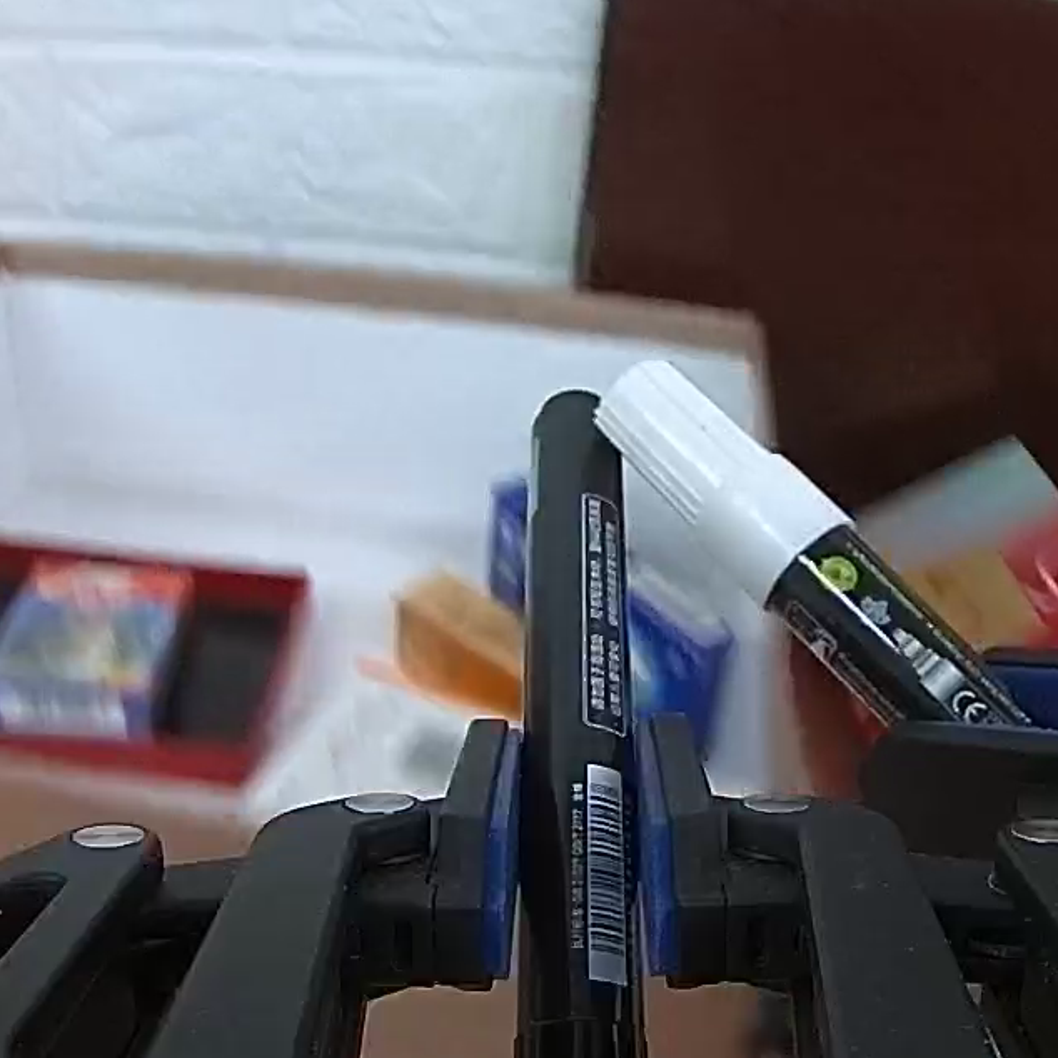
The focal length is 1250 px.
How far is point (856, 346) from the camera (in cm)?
46.0
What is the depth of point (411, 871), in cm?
10.2
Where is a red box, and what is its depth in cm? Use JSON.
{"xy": [234, 648], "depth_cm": 43.3}
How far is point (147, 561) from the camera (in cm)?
45.6
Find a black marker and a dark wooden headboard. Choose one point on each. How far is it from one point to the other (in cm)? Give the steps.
Black marker: pixel (771, 528), depth ~ 16.4 cm
Dark wooden headboard: pixel (985, 211), depth ~ 43.2 cm
Offset across the image ~ 15.9 cm
Depth offset = 43.2 - 16.4 = 26.8 cm
Straight-line distance = sqrt(offset across the image**2 + depth offset**2) = sqrt(15.9**2 + 26.8**2) = 31.2 cm
